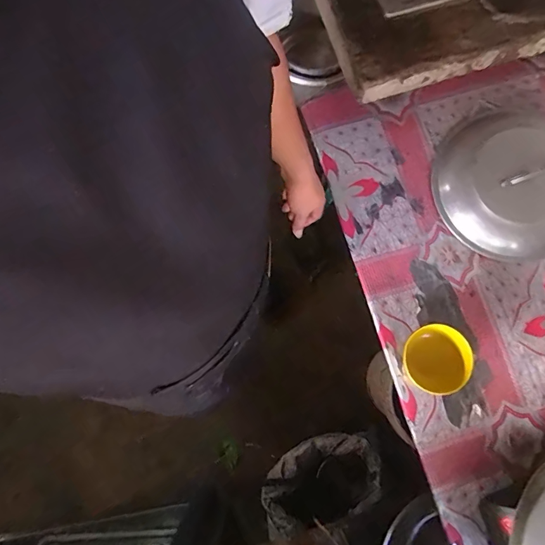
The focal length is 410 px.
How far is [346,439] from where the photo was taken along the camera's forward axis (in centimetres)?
125.5

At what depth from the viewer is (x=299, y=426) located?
1404mm

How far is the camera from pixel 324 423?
1.404 meters

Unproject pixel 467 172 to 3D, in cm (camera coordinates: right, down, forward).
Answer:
(36.4, -18.7, 76.2)

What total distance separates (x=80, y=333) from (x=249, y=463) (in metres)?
1.237

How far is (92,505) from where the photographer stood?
48.12 inches

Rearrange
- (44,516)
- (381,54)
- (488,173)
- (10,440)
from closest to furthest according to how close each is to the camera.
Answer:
(381,54), (488,173), (44,516), (10,440)

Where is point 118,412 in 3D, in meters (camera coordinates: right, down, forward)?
(-0.544, 0.493, 1.436)

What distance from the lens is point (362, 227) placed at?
0.773m

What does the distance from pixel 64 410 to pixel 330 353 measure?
3.122 ft

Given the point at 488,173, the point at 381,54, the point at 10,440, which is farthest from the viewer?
the point at 10,440

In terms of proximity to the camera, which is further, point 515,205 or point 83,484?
point 83,484

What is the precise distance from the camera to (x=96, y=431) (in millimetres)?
1380

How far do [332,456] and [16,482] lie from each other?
0.944 metres

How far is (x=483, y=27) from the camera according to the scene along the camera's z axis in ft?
2.313

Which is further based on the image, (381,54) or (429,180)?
(429,180)

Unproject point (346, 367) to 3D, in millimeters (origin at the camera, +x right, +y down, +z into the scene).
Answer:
(268, 341, 1467)

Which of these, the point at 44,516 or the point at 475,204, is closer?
the point at 475,204

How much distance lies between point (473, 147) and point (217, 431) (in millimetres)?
1168

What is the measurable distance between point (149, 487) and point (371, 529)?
2.267ft

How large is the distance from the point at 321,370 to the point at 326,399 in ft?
0.340

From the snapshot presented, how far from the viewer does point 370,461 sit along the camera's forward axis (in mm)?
1211

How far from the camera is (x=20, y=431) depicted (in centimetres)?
131.4
